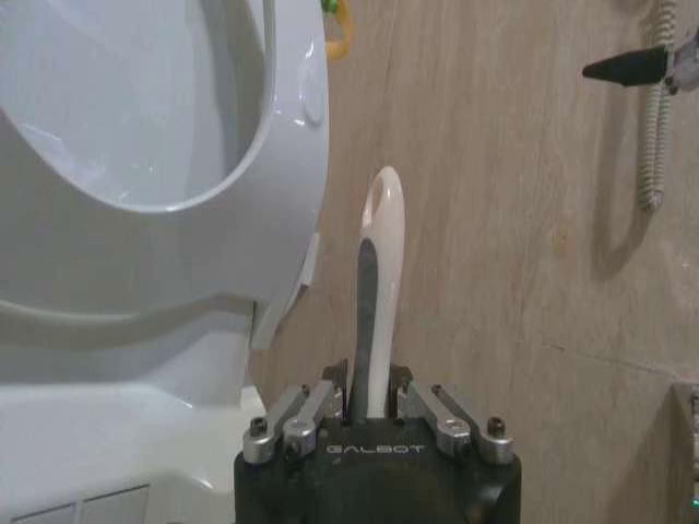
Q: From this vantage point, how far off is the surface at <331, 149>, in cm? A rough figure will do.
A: About 79 cm.
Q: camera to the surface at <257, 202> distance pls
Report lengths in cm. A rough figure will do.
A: That's 31 cm.
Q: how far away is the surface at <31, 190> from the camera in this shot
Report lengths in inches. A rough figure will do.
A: The depth is 8 in.
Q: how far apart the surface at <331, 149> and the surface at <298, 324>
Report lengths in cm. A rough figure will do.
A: Around 30 cm.
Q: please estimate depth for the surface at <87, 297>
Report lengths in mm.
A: Estimated at 247 mm.
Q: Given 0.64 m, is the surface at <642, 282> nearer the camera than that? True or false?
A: True.
